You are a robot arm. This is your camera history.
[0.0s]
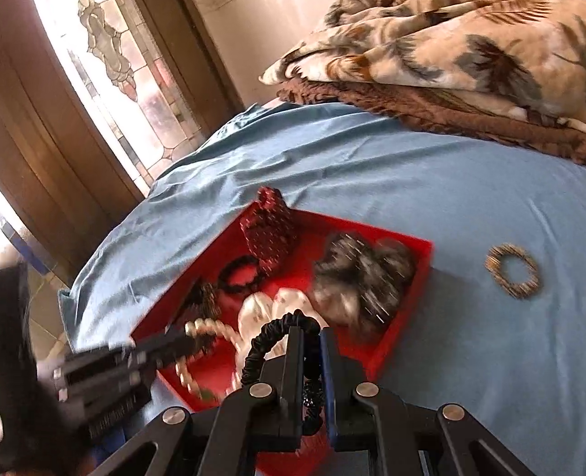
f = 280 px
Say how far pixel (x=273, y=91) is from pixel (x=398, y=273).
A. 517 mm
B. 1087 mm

B

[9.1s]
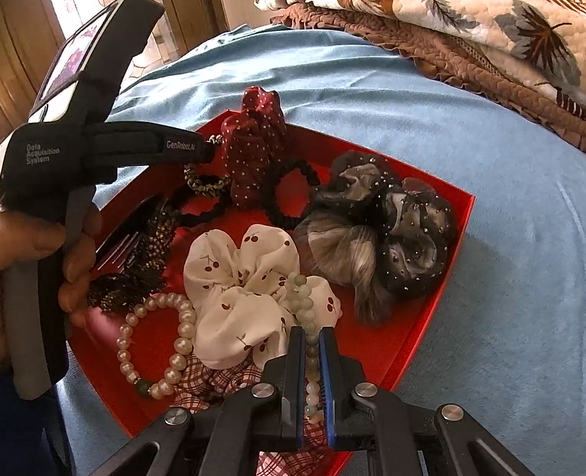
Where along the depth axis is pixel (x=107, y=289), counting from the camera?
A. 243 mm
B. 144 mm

B

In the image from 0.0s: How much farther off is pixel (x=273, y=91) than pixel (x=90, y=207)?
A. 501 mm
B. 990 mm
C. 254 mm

C

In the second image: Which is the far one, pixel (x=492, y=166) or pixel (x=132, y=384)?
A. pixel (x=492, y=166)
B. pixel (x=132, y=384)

A

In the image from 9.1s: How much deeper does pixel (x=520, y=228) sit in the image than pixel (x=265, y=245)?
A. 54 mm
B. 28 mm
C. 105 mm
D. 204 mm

B

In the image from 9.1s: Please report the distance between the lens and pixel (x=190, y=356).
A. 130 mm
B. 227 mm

A

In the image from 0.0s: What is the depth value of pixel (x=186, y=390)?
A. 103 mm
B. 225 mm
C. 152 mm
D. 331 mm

B

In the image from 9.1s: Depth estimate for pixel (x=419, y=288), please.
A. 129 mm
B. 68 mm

A

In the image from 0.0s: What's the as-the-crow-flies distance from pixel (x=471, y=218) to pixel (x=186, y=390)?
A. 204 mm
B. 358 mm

B

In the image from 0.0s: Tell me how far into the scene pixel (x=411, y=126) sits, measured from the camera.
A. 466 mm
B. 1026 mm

A

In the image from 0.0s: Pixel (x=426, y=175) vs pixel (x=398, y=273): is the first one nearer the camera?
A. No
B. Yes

A

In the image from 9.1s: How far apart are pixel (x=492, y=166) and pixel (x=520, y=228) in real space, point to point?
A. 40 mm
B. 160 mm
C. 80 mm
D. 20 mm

C

